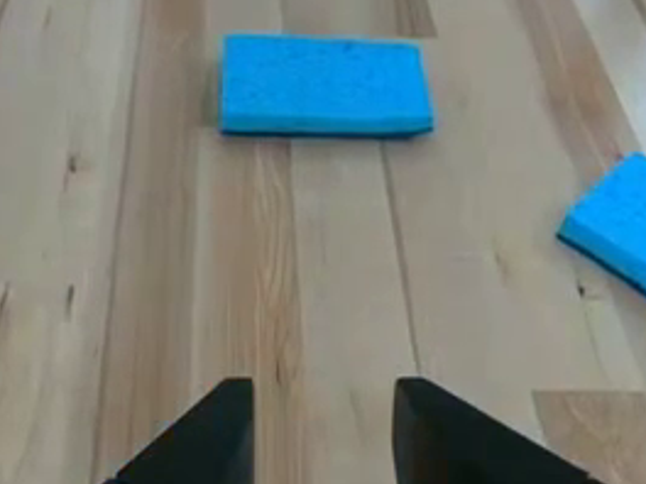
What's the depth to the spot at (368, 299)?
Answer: 32.2 centimetres
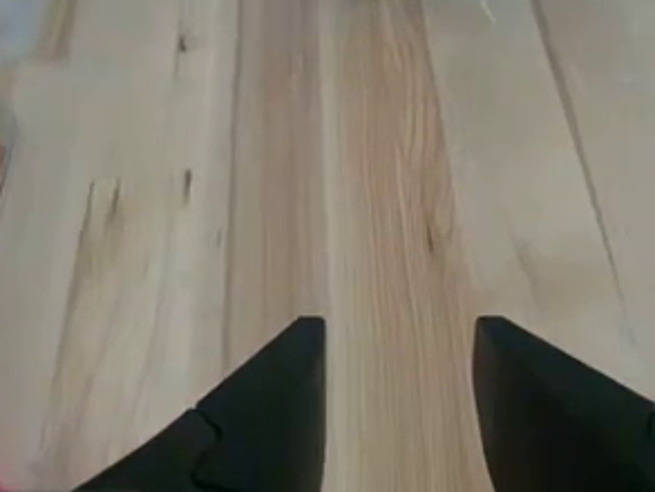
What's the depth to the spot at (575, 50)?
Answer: 26.5 centimetres
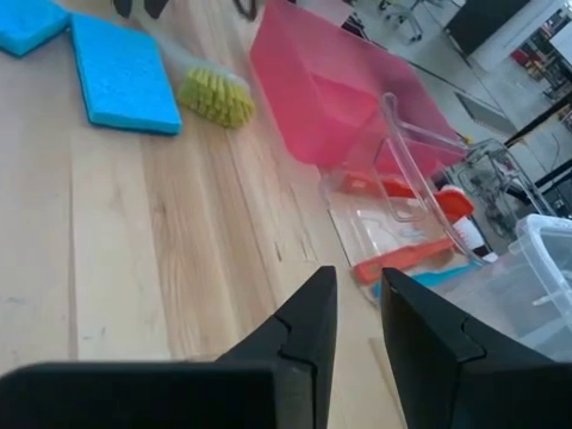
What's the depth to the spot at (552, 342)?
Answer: 22.2 centimetres
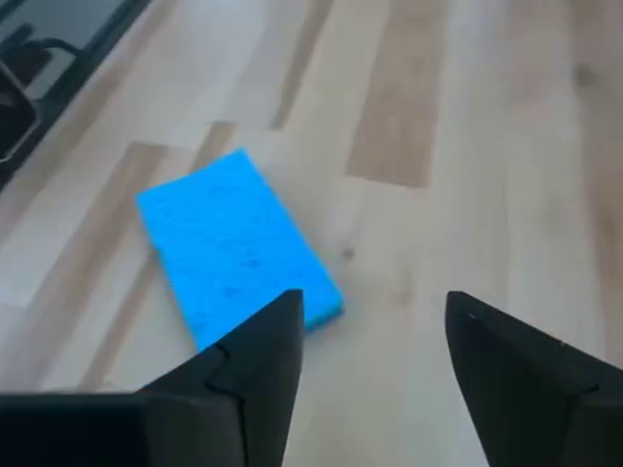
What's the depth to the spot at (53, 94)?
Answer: 31.1 centimetres
